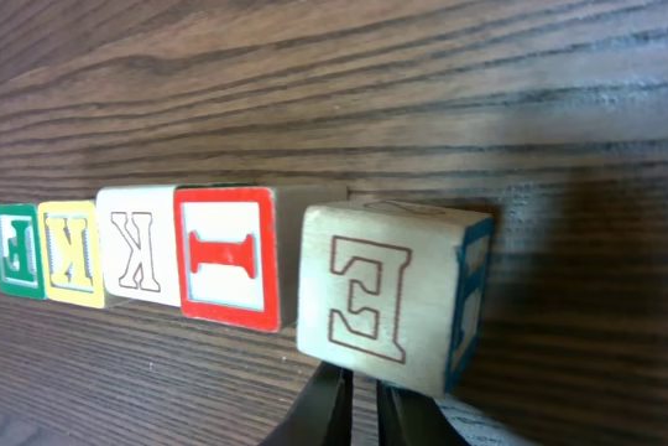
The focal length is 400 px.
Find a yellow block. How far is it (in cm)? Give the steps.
Pixel: (67, 218)
Edge pixels: (64, 202), (76, 303)
Apparent size = √((76 − 64)² + (303 − 202)²) = 102 px
Actual size ≈ 2.9 cm
Distance from the camera = focal length × actual size ÷ apparent size = 400 × 2.9 ÷ 102 = 11.4 cm
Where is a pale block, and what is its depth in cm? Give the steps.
Pixel: (136, 224)
Edge pixels: (136, 186), (139, 298)
Apparent size = √((139 − 136)² + (298 − 186)²) = 112 px
Actual size ≈ 2.8 cm
Distance from the camera = focal length × actual size ÷ apparent size = 400 × 2.8 ÷ 112 = 10.0 cm
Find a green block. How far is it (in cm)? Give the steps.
Pixel: (15, 231)
Edge pixels: (12, 204), (22, 297)
Apparent size = √((22 − 12)² + (297 − 204)²) = 94 px
Actual size ≈ 3.0 cm
Distance from the camera = focal length × actual size ÷ apparent size = 400 × 3.0 ÷ 94 = 12.8 cm
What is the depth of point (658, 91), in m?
0.074
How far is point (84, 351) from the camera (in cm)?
16.9
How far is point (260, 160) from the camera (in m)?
0.117
